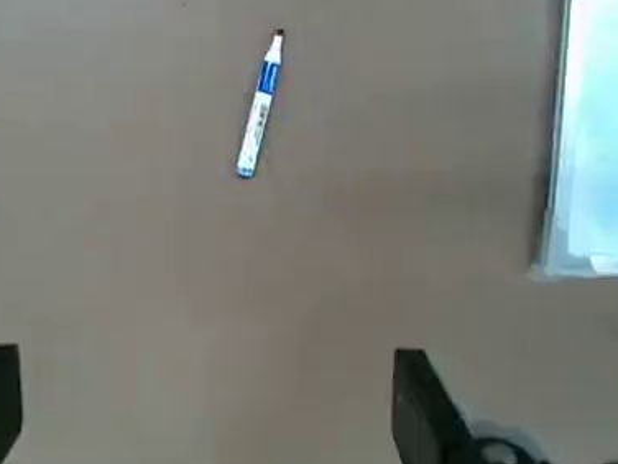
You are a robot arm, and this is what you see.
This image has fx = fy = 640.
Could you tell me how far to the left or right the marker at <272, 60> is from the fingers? 2.5 centimetres right
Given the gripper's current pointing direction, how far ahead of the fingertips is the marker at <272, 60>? 42.0 centimetres
